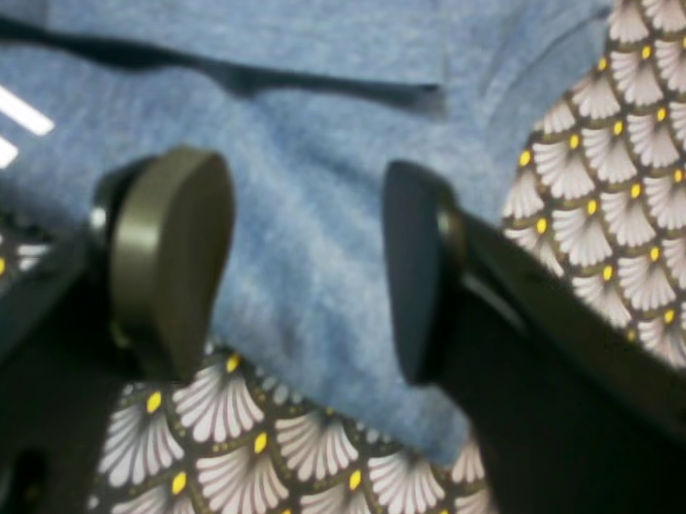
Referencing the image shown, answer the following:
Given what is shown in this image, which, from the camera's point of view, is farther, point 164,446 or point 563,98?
point 563,98

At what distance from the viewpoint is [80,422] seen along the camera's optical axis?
7.9 centimetres

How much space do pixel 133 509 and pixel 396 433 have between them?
0.281 ft

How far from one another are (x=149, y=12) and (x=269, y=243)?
7.8 centimetres

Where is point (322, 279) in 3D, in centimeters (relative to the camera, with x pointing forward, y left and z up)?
(16.8, 0.7, -0.7)

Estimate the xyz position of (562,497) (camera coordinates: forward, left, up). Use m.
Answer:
(0.071, -0.027, -0.030)

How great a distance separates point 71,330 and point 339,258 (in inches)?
4.15

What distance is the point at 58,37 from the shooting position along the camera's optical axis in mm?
143

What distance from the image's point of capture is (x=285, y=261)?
0.164 meters

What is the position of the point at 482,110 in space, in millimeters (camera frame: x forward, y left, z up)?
(206, -52, 56)

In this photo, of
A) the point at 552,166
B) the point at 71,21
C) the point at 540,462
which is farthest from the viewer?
the point at 552,166

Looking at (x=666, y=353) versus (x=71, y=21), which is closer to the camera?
(x=71, y=21)

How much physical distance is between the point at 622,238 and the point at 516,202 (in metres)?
0.055

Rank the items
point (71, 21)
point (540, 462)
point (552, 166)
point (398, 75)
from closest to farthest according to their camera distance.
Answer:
point (540, 462) < point (71, 21) < point (398, 75) < point (552, 166)

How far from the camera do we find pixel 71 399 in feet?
0.248

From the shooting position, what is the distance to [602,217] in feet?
0.773

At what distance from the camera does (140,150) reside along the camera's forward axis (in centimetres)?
15.1

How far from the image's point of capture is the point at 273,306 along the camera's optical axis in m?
0.163

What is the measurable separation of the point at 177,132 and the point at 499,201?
4.83 inches

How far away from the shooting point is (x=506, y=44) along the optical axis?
20.9 cm

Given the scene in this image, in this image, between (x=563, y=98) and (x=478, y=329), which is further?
(x=563, y=98)

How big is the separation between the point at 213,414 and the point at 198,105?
0.318 ft

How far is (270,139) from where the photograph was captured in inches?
6.61
